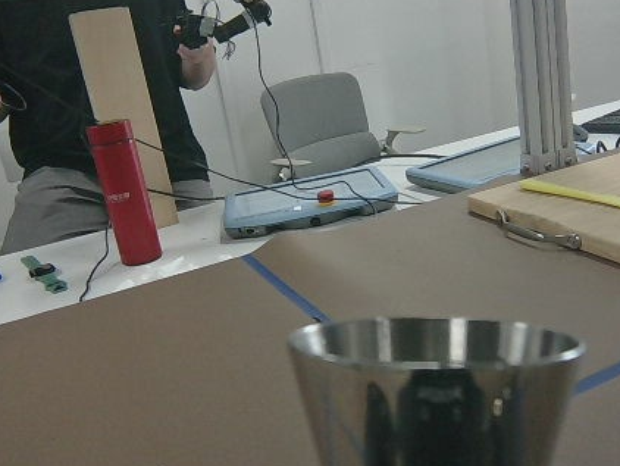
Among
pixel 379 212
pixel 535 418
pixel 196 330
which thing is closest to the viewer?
pixel 535 418

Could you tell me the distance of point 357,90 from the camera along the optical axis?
2.628 m

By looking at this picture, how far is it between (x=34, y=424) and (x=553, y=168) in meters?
0.620

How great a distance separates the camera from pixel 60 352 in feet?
1.864

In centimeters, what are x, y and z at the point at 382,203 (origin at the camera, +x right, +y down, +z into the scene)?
(12.2, -4.9, 113.7)

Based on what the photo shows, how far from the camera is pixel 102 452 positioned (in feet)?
1.369

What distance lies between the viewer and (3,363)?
1.858 feet

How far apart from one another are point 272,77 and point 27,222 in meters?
1.425

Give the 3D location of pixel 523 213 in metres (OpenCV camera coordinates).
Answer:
(0.206, -0.018, 0.643)

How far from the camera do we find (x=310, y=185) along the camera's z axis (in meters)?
1.278

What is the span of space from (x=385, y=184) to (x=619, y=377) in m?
0.830

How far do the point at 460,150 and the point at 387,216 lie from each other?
30.61 inches

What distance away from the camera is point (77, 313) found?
0.646 meters

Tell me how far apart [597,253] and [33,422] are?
0.442m

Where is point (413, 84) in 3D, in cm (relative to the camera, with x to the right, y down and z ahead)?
(45.0, -64.5, 293.0)

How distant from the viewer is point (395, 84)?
2.897 meters

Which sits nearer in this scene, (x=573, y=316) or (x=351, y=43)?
(x=573, y=316)

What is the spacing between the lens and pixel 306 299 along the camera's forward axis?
1.912ft

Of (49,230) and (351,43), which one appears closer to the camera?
(49,230)

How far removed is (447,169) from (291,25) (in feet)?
5.283

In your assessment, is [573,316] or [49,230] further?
[49,230]

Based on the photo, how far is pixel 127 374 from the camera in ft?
1.669

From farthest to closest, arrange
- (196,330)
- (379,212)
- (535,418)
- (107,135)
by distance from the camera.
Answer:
(379,212), (107,135), (196,330), (535,418)
